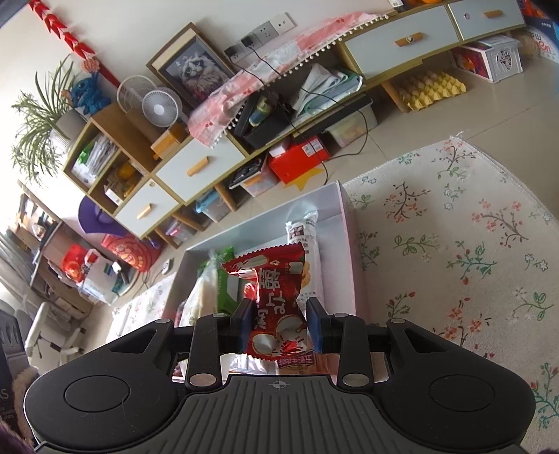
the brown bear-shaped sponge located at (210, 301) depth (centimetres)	Not in the image.
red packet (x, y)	(276, 304)
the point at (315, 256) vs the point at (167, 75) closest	point at (315, 256)
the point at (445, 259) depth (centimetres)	18.5
